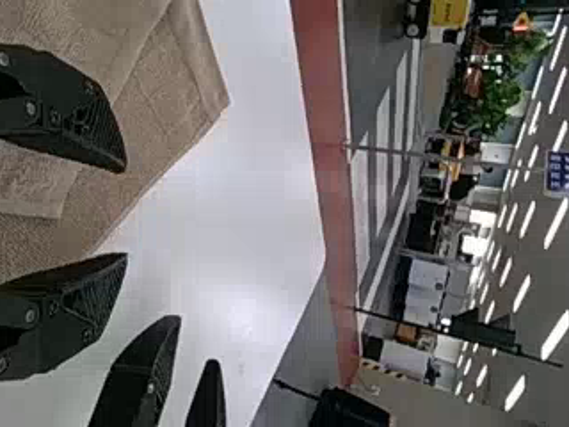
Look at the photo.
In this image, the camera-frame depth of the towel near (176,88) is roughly 32 centimetres.
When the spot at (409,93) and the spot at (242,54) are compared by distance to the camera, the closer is the spot at (242,54).
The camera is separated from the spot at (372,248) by 601 centimetres.
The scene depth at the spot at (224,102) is 39 centimetres.
